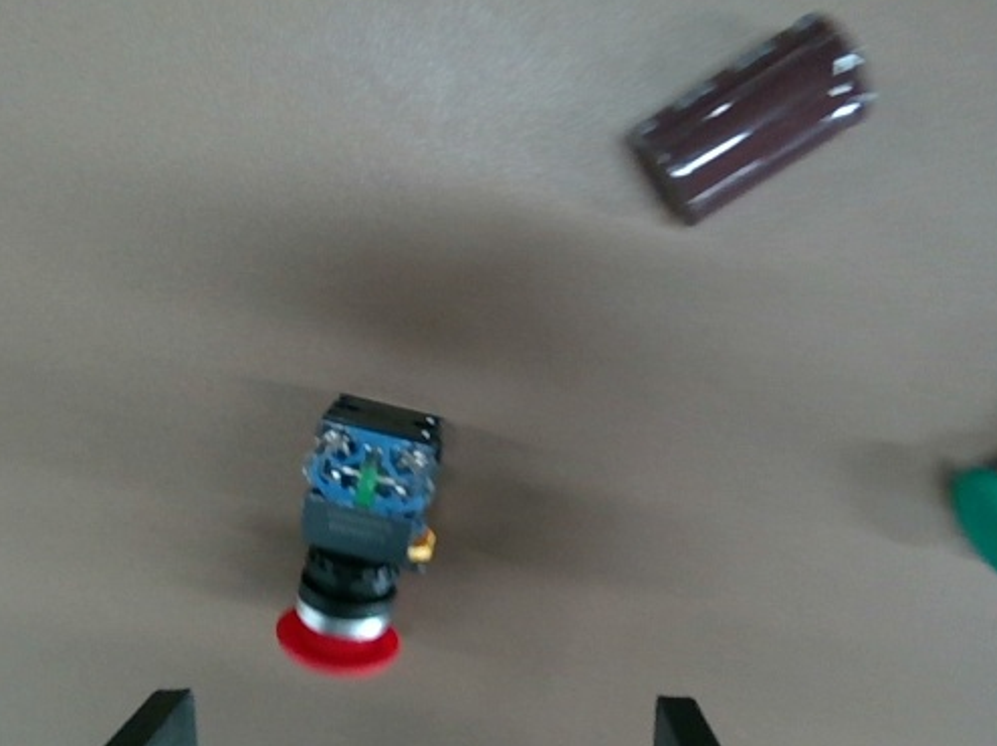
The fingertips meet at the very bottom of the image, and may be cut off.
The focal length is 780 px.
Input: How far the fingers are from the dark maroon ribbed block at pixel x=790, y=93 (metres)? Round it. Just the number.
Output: 0.17
